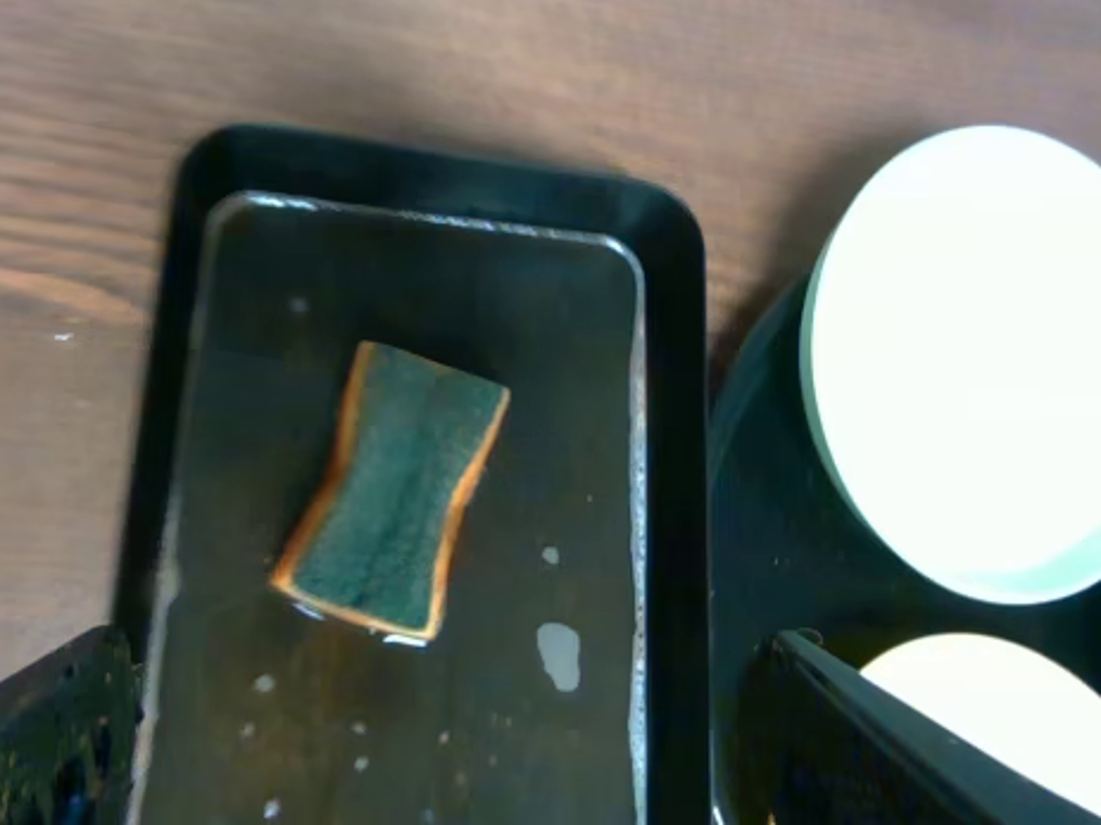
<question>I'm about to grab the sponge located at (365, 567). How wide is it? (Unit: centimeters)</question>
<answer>Around 4.6 centimeters</answer>
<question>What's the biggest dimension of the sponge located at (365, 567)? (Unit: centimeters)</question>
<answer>Around 8.7 centimeters</answer>
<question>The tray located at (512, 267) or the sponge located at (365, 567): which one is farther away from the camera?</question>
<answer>The tray</answer>
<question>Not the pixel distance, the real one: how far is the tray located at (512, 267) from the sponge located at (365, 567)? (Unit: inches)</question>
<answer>Around 5.2 inches</answer>
